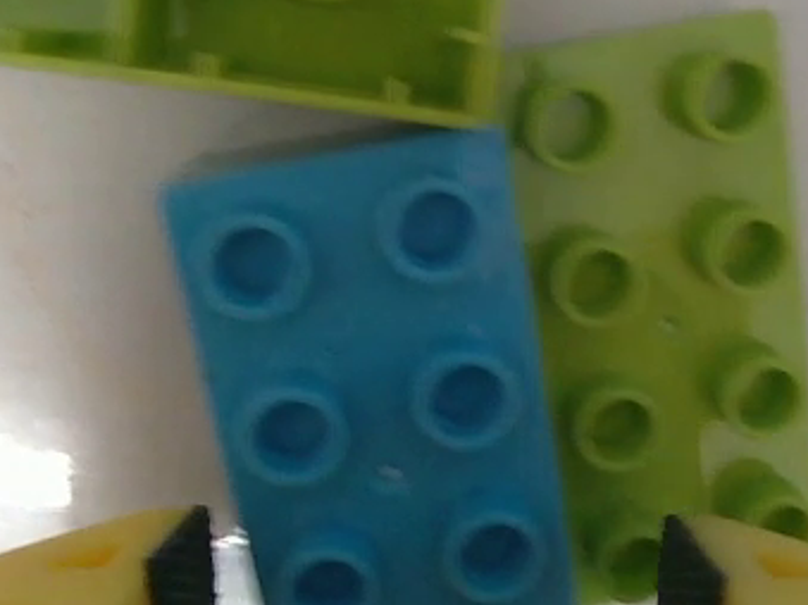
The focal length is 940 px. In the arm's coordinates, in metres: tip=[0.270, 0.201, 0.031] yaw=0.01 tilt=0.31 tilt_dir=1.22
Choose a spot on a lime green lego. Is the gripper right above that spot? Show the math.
Lime green lego: pixel (668, 298)
Going straight down, the gripper lands at: (438, 558)
Offset right in the picture: about 0.025 m
Offset up in the picture: about 0.025 m
Picture right, in the arm's axes = (cos(yaw), sin(yaw)) = (cos(0.01), sin(0.01)) = (1.000, 0.010)
Picture up, in the arm's axes = (-sin(yaw), cos(yaw)) = (-0.010, 1.000)
Move = offset right * picture right + offset up * picture up = 0.025 * (1.000, 0.010) + 0.025 * (-0.010, 1.000) = (0.025, 0.025) m
Target = tip + move = (0.270, 0.201) + (0.025, 0.025) = (0.295, 0.226) m
Distance to move = sqrt(0.025^2 + 0.025^2) = 0.035 m
Lined up (within 0.02 m)? 0.035 >= 0.02, so no
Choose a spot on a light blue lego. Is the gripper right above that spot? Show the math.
Light blue lego: pixel (384, 441)
Going straight down, the gripper lands at: (438, 558)
Offset right in the picture: about -0.006 m
Offset up in the picture: about 0.015 m
Picture right, in the arm's axes = (cos(yaw), sin(yaw)) = (cos(0.01), sin(0.01)) = (1.000, 0.010)
Picture up, in the arm's axes = (-sin(yaw), cos(yaw)) = (-0.010, 1.000)
Move = offset right * picture right + offset up * picture up = -0.006 * (1.000, 0.010) + 0.015 * (-0.010, 1.000) = (-0.006, 0.015) m
Target = tip + move = (0.270, 0.201) + (-0.006, 0.015) = (0.264, 0.216) m
Distance to move = sqrt((-0.006)^2 + 0.015^2) = 0.016 m
Lined up (within 0.02 m)? 0.016 < 0.02, so yes
